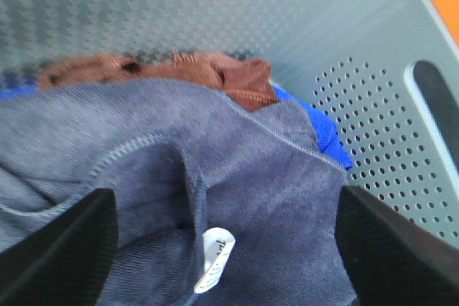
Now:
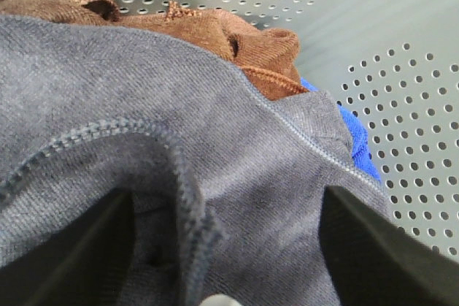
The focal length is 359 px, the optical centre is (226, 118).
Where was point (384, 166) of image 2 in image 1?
[353, 150]
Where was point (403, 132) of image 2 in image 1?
[360, 122]
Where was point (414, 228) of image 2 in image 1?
[379, 195]
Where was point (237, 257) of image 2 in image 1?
[238, 222]
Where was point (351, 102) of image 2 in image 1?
[322, 104]
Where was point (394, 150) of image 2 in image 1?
[357, 136]
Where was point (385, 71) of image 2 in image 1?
[340, 78]
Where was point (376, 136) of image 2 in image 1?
[343, 128]
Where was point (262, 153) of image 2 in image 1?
[248, 149]
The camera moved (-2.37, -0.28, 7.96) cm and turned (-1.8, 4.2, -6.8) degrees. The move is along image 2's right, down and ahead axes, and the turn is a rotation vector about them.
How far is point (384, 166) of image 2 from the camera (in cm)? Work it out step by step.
Same point in image 1: (353, 150)
Lens distortion: small
Without the rotation = (353, 150) rotated by (1.8, -4.2, 6.8) degrees = (320, 151)
Parallax in x = 320 - 384 = -64 px
Pixels from centre = 320 - 226 = 94 px
Depth = (focal length × move right - pixels from centre × move ahead) / parallax = (359 × (-2.37) - 94 × 7.96) / (-64) = (-850.83 - 748.24) / (-64) = -1599.07 / (-64) = 25.0 cm
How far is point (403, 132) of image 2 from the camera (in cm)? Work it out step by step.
Same point in image 1: (360, 122)
Lens distortion: small
Without the rotation = (360, 122) rotated by (1.8, -4.2, 6.8) degrees = (330, 125)
Parallax in x = 330 - 403 = -73 px
Pixels from centre = 330 - 226 = 104 px
Depth = (focal length × move right - pixels from centre × move ahead) / parallax = (359 × (-2.37) - 104 × 7.96) / (-73) = (-850.83 - 827.84) / (-73) = -1678.67 / (-73) = 23.0 cm
